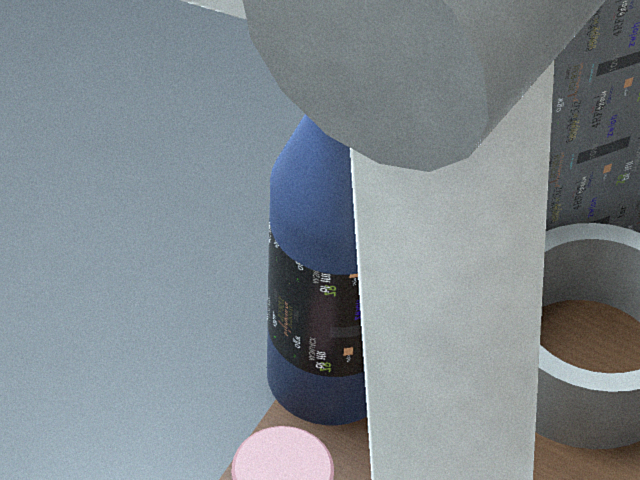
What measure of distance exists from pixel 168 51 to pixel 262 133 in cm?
7.8

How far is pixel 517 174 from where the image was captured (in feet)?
1.284

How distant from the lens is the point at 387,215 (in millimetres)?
402

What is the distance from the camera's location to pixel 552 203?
835 millimetres

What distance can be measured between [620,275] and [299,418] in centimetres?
16.9

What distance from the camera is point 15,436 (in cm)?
81.7

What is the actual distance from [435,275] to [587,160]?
42.4 centimetres

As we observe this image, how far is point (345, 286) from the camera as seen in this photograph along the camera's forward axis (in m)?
0.741

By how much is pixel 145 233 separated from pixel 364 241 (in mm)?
483

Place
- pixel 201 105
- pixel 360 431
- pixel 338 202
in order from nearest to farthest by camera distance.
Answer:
1. pixel 338 202
2. pixel 360 431
3. pixel 201 105

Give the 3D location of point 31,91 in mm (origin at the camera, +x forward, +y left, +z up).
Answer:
(950, 153, 79)

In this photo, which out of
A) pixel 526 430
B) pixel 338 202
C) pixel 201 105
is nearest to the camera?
pixel 526 430

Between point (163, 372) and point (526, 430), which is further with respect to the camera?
point (163, 372)

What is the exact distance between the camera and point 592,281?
0.863m

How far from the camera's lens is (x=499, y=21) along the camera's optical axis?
0.337 meters

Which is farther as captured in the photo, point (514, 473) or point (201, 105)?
point (201, 105)

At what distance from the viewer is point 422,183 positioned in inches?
15.25

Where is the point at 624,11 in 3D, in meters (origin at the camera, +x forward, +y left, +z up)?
(0.747, -0.127, 0.095)

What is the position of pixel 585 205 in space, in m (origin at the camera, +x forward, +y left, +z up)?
(0.849, -0.126, 0.016)

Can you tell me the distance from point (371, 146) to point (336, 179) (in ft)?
1.086

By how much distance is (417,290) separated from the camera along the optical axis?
1.362 ft

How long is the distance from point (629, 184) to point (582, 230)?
0.113 ft

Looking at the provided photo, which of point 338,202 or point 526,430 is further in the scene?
point 338,202
